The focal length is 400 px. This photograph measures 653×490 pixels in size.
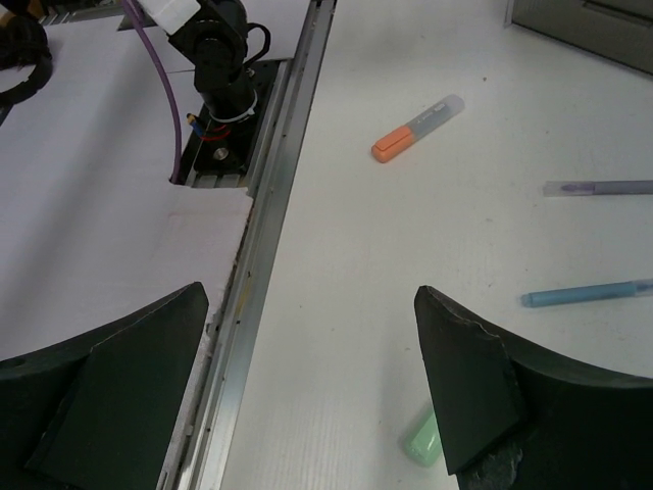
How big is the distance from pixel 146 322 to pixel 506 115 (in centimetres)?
43.7

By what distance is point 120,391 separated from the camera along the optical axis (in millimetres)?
90

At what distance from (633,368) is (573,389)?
0.987 feet

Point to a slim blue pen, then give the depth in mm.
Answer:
(587, 294), 311 mm

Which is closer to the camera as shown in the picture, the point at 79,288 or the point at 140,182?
the point at 79,288

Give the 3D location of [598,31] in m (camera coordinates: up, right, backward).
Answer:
(0.237, 0.293, -0.426)

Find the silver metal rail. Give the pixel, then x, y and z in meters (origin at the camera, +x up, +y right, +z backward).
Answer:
[267,230], at (0.022, -0.064, -0.432)

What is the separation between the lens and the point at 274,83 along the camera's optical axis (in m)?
0.547

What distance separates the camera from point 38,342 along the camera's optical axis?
16.10 inches

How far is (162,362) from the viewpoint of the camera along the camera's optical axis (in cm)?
11.4

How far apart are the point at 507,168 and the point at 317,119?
228 mm

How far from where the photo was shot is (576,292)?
0.313 metres

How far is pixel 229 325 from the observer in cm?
38.4

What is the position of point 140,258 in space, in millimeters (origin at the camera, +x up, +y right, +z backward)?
(-9, -205, -437)

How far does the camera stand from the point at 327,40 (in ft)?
1.893

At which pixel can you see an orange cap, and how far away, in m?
(394,142), 0.423 m

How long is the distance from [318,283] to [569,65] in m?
0.377

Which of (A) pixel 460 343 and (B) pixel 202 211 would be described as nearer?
(A) pixel 460 343

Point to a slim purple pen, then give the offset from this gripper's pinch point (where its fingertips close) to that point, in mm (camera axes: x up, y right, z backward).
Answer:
[597,188], offset (73, 250, -207)

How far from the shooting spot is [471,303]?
334 mm

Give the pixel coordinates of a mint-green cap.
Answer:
(420,442)
